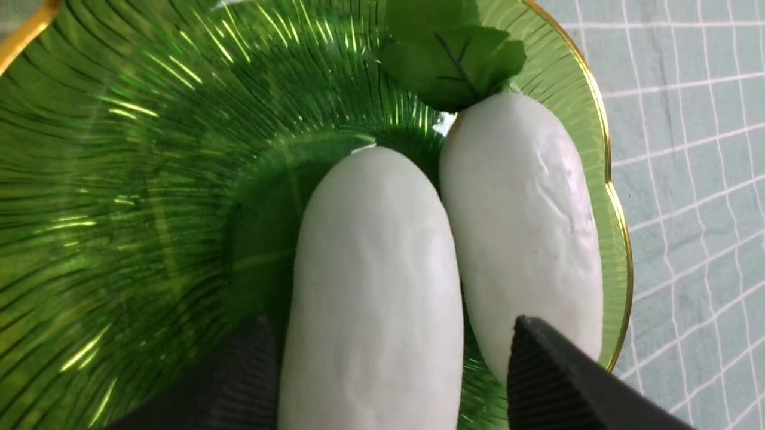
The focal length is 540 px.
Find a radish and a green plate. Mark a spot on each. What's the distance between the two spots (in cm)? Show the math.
Radish: at (373, 350), depth ≈ 15.3 cm
Green plate: at (187, 105), depth ≈ 17.0 cm
Offset across the image ≈ 9.4 cm
Depth offset = 17.0 - 15.3 = 1.7 cm
Distance = √(offset across the image² + depth offset²) = √(9.4² + 1.7²) = 9.6 cm
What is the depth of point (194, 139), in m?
0.17
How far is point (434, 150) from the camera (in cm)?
23.4
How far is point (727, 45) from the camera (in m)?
0.41
